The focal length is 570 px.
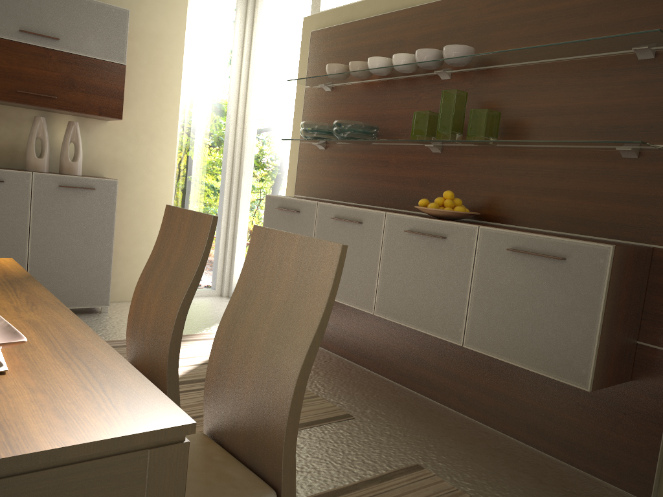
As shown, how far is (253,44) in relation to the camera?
516 centimetres

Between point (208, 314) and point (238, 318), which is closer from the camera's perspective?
point (238, 318)

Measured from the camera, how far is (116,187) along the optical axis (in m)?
4.27

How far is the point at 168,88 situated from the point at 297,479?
357 centimetres

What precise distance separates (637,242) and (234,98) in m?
3.80

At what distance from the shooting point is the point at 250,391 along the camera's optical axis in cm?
134

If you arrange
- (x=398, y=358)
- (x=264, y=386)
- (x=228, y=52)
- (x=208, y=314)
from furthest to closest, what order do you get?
(x=228, y=52) → (x=208, y=314) → (x=398, y=358) → (x=264, y=386)

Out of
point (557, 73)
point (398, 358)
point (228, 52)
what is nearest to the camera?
point (557, 73)

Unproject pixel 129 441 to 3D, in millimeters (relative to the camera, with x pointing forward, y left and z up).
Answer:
(750, 264, -252)

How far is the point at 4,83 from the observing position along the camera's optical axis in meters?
3.73

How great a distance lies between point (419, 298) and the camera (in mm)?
2890

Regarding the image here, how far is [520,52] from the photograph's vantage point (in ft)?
8.53

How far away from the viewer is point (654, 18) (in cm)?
236

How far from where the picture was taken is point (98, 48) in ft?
13.3

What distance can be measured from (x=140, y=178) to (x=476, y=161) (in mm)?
2869

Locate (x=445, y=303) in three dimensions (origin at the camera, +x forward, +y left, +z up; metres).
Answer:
(2.76, -0.55, -0.26)

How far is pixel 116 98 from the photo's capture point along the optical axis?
4.17 meters

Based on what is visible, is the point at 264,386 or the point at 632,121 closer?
the point at 264,386

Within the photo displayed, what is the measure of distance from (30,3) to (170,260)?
2915mm

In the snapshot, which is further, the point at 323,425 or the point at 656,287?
the point at 323,425

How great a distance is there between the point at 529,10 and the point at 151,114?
3.07m

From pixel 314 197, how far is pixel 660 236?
7.74ft

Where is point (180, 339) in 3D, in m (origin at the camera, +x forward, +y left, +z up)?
(1.69, 0.44, -0.27)
